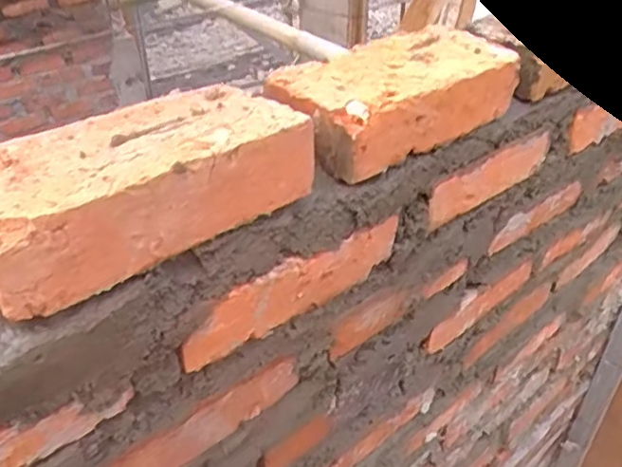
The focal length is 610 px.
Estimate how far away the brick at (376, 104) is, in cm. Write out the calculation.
Edge pixels: (264, 93), (518, 55)
True size ≈ 16.1 cm
Apparent size = √((518 - 264)² + (93 - 55)²) = 257 px
Depth = focal length × true size / apparent size = 610 × 16.1 / 257 = 38.2 cm
